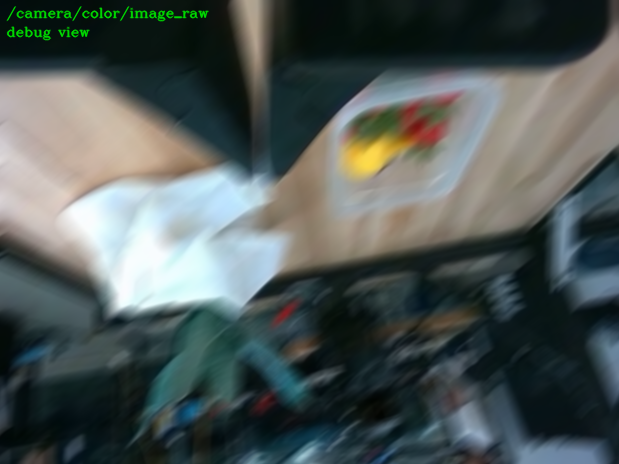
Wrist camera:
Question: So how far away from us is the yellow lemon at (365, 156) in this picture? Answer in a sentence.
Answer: The camera is separated from the yellow lemon at (365, 156) by 0.36 metres.

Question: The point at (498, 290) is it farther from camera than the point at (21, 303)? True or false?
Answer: false

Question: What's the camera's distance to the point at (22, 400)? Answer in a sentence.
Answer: From where the picture was taken, the point at (22, 400) is about 3.50 metres away.

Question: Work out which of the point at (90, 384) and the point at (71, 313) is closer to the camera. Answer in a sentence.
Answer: In this photo, of the point at (90, 384) and the point at (71, 313), the one closer to the camera is the point at (71, 313).

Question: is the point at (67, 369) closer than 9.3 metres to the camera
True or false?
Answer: true

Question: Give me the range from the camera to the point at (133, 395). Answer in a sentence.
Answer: The camera depth at the point at (133, 395) is 4.42 metres.

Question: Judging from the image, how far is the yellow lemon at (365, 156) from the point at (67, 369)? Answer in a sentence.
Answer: From the yellow lemon at (365, 156) to the point at (67, 369) it is 5.22 metres.

